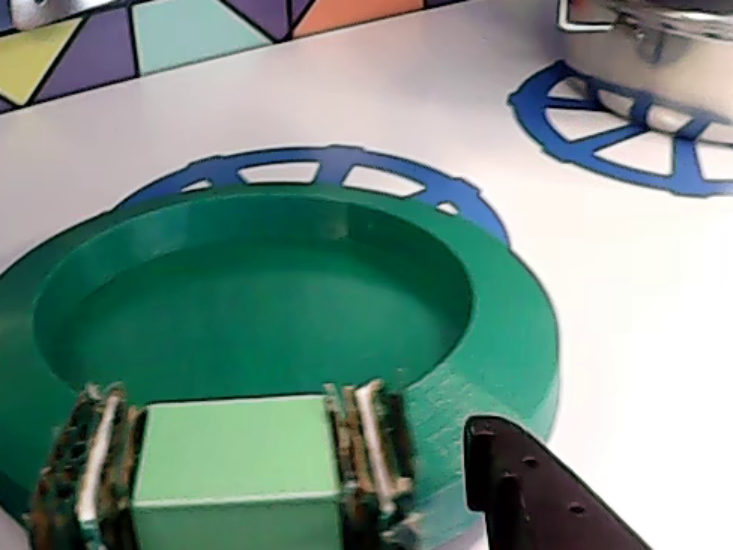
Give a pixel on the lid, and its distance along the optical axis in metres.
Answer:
(271, 305), 0.198 metres

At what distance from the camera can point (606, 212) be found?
23.3cm

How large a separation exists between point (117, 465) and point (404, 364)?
87 millimetres

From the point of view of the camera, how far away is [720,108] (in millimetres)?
252

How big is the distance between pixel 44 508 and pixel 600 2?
0.682 feet

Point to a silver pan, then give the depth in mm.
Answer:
[705, 21], 241 mm

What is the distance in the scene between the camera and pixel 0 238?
0.244 metres

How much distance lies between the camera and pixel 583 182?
0.246 m

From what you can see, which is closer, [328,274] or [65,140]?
[328,274]

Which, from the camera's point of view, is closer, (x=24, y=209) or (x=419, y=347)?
(x=419, y=347)

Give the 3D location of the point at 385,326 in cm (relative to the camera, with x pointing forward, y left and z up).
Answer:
(19.2, -0.4, -1.0)

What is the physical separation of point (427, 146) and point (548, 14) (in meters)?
0.119

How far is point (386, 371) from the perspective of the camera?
0.590 ft

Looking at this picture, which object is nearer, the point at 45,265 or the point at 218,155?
the point at 45,265

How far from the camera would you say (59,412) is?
0.151m

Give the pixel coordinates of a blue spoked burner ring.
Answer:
(313,172)

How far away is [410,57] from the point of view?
1.071 ft

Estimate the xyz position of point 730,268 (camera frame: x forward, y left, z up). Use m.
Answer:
(0.211, -0.079, 0.001)

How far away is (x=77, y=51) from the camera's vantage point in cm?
31.3

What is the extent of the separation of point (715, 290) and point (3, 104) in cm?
22.4
